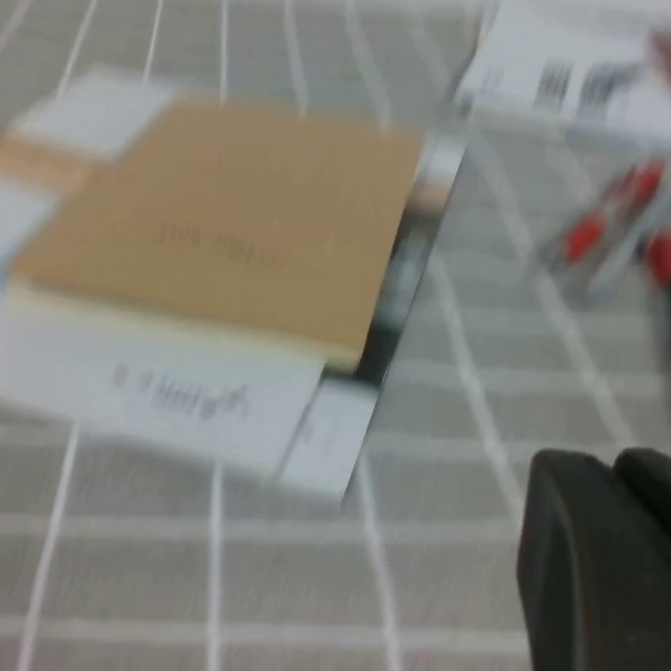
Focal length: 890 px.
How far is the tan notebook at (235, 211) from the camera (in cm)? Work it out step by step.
Physical size ≈ 14.0 cm
Edges: (96, 176), (389, 251)
Apparent size = √((389 - 96)² + (251 - 176)²) = 302 px
Depth = focal length · physical size / apparent size = 890 · 14.0 / 302 = 41.3 cm
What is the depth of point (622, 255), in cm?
41.3
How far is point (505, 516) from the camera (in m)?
0.287
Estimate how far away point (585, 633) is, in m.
0.091
